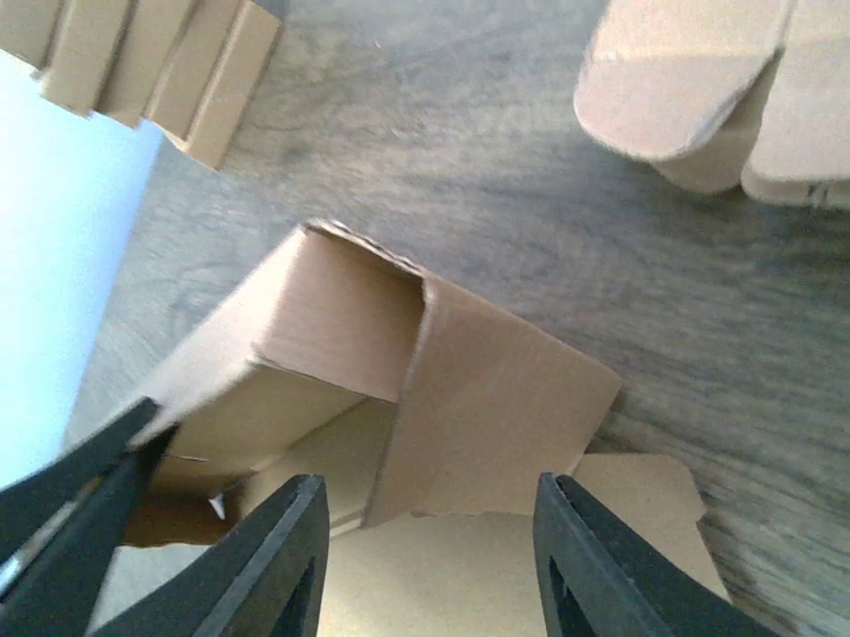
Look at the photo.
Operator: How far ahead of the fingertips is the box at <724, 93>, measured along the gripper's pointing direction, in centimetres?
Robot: 8.5 cm.
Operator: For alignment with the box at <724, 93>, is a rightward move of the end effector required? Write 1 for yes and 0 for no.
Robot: 1
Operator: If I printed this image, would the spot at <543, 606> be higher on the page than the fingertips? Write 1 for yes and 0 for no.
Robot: 0.
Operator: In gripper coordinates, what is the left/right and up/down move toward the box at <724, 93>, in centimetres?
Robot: Right: 8.1 cm and up: 6.8 cm.
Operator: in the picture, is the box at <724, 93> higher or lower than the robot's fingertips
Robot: Higher.
